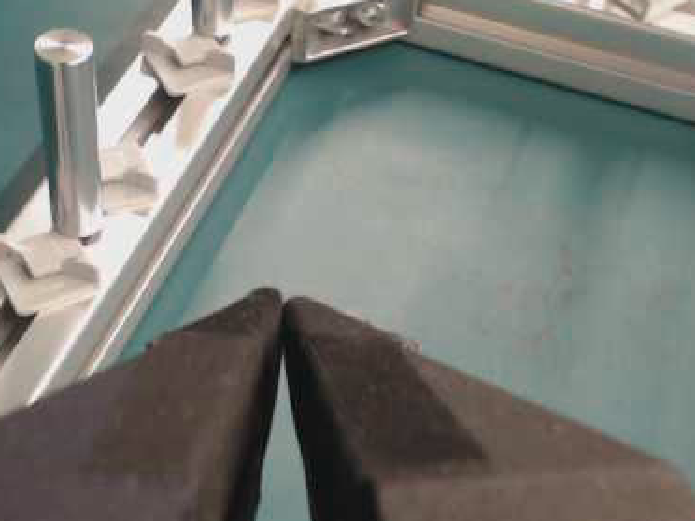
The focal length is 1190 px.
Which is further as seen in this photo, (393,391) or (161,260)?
(161,260)

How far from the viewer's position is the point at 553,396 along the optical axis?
288 millimetres

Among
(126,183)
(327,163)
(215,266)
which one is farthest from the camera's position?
(327,163)

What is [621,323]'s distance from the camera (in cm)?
30.7

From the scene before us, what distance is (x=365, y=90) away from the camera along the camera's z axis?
35.7 cm

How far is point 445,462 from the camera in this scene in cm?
8.3

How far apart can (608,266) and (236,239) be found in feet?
0.322

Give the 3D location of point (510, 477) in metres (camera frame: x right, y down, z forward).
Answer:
(0.011, 0.014, 0.080)

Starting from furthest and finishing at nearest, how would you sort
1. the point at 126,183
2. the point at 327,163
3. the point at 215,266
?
the point at 327,163 → the point at 215,266 → the point at 126,183

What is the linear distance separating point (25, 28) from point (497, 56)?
0.144 m

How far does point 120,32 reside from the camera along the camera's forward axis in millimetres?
361

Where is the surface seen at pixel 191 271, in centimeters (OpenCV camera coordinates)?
(-3.9, 0.3, 30.0)

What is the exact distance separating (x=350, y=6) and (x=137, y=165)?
0.345 feet

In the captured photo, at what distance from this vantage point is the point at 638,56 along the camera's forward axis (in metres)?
0.360

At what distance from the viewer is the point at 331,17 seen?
0.351 m

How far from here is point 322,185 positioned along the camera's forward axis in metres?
0.327

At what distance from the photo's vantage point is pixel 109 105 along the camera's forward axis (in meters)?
0.294

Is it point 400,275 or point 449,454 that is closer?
point 449,454

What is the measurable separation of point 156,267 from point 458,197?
0.091m

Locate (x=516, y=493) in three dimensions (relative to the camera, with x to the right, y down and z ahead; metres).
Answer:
(0.011, 0.015, 0.078)

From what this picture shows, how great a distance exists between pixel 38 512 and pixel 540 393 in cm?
22.5

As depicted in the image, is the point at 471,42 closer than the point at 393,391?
No

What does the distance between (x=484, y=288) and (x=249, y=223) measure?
64 millimetres
